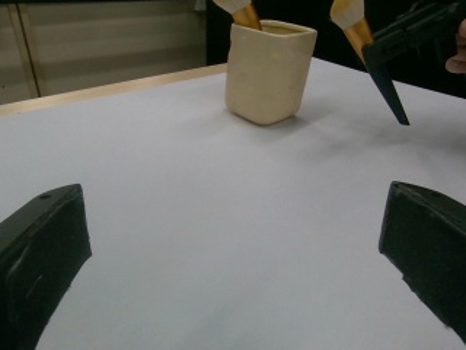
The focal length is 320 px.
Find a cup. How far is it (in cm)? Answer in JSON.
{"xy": [268, 69], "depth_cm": 35.1}
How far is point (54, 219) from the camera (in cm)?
7.0
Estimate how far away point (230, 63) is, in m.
0.38
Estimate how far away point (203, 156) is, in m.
0.33
